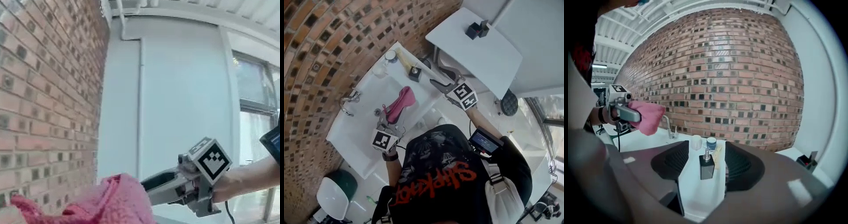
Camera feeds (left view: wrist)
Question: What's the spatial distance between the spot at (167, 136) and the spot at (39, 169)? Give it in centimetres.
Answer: Roughly 98.6cm.

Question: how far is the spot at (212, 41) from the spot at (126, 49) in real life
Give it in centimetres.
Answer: Roughly 99.0cm.

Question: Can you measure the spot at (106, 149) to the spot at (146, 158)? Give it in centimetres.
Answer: Roughly 37.3cm.

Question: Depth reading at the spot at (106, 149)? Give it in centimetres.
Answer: Roughly 115.9cm.

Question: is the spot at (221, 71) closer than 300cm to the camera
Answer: Yep.

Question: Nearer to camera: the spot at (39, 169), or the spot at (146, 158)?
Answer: The spot at (39, 169).

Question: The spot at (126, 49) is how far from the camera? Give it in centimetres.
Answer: Roughly 144.9cm.

